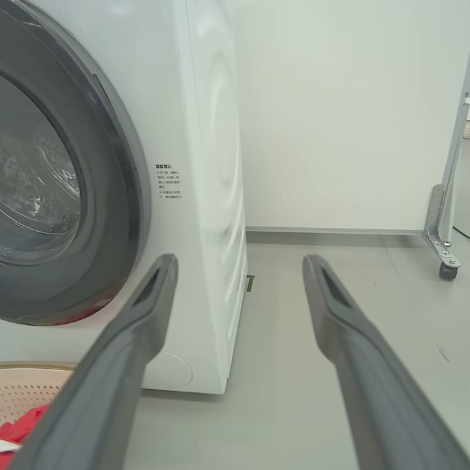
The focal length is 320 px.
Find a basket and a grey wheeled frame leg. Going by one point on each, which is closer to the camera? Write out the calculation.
Basket: pixel (8, 387), depth ≈ 59.2 cm
Grey wheeled frame leg: pixel (440, 247), depth ≈ 100.3 cm
Depths: 59.2 < 100.3
Closer: basket
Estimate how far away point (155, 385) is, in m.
0.65
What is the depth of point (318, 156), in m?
0.99
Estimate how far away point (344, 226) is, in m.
1.10
